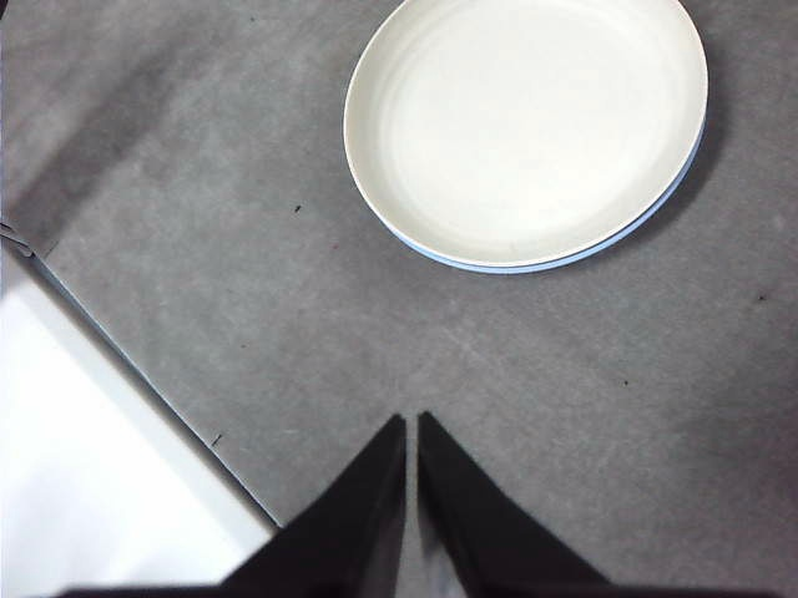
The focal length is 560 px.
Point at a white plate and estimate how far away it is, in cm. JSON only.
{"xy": [524, 125], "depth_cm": 34.1}
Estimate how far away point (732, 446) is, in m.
0.265
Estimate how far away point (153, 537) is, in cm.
33.7
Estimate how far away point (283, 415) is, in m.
0.338
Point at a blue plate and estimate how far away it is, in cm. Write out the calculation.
Pixel: (549, 264)
Opposite edges: (343, 137), (702, 137)
Size in pixels = 702 − 343 = 359 px
Actual size ≈ 20.2 cm
Distance from the camera = focal length × actual size / size in pixels = 560 × 20.2 / 359 = 31.5 cm
